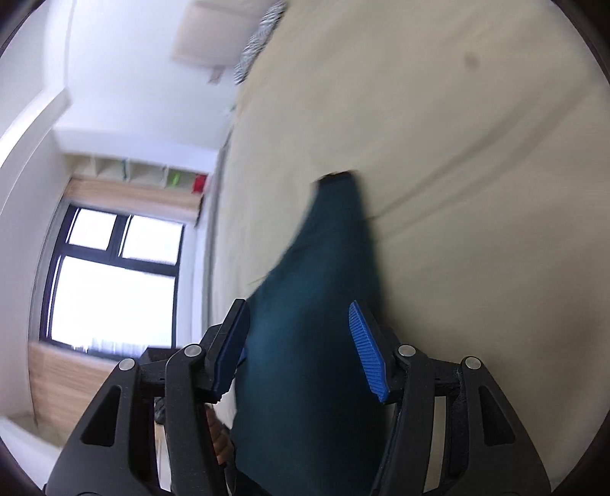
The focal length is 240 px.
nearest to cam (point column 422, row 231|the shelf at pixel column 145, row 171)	point column 422, row 231
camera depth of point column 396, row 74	13.3 cm
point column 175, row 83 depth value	146.9 cm
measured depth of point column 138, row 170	210.9 cm
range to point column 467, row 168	8.7 cm
